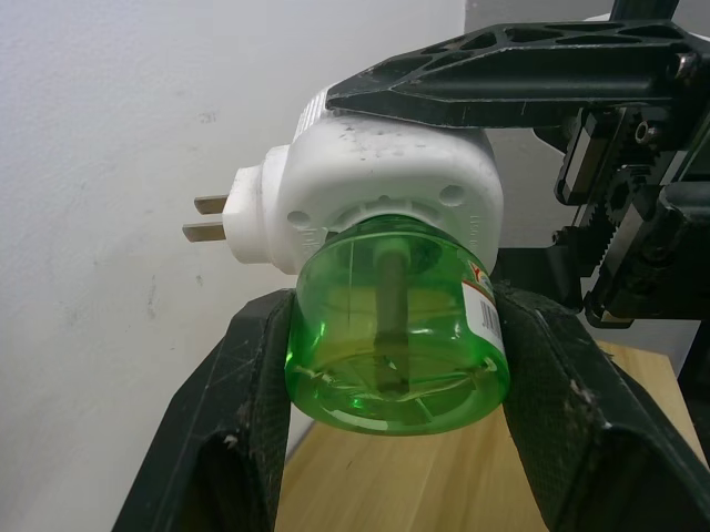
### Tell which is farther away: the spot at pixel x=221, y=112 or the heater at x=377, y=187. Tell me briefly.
The spot at pixel x=221, y=112 is the farther one.

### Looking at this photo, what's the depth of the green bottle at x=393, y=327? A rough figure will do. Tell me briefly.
I'd estimate 7 cm.

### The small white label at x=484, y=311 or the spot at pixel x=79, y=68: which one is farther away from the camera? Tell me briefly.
It's the spot at pixel x=79, y=68.

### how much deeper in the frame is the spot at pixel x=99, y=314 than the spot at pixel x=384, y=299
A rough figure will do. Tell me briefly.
By about 10 cm.

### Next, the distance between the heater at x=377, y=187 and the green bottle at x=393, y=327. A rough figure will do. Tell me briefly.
Around 3 cm.

